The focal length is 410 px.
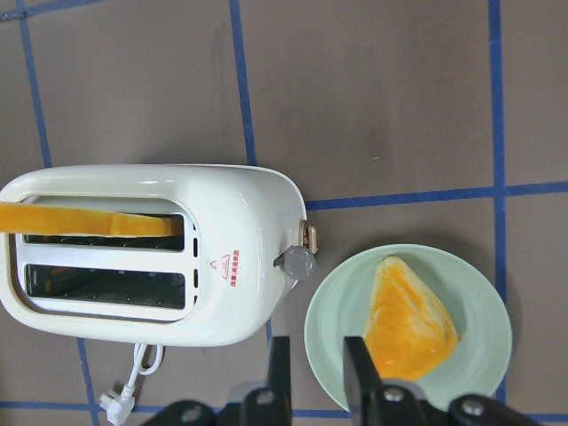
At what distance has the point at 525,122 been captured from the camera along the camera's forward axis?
37.8 cm

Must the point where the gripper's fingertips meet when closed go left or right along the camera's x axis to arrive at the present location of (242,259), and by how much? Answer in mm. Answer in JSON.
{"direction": "left", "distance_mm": 42}

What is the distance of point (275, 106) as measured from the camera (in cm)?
41.9

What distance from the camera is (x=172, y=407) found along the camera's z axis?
107 millimetres

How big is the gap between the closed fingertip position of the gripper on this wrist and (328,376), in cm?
30.7

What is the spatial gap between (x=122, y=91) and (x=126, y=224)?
25.0 cm

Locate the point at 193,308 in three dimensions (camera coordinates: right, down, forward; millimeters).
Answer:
(-67, 69, 287)

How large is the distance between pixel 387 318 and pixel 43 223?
0.972 feet

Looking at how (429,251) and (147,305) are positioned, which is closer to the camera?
(147,305)

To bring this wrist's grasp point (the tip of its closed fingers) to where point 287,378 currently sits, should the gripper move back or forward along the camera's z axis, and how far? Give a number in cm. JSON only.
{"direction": "back", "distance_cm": 3.3}

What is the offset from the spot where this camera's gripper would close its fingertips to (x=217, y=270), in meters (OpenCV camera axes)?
(-0.059, -0.019, 0.119)

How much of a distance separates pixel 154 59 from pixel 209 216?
24.6cm

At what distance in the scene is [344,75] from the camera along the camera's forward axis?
40.1 centimetres

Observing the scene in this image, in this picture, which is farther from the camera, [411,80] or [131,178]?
[411,80]

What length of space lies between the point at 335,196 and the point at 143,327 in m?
0.222

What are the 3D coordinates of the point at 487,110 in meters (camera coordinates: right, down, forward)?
(0.185, -0.093, 0.383)

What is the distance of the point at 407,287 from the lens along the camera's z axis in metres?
0.386

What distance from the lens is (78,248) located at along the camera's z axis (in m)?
0.305

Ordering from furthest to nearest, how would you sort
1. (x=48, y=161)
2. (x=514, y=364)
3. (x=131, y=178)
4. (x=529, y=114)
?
(x=48, y=161), (x=514, y=364), (x=529, y=114), (x=131, y=178)

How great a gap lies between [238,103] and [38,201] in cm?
20.9

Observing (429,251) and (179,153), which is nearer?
(429,251)

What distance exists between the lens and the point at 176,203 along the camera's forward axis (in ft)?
0.916

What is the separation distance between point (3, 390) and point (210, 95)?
19.45 inches

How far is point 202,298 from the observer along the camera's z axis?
0.284m

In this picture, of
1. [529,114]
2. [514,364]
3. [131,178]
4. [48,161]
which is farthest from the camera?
[48,161]

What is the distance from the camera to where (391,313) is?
1.266 ft

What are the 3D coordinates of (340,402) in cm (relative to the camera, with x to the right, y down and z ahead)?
(5.4, 20.4, 43.4)
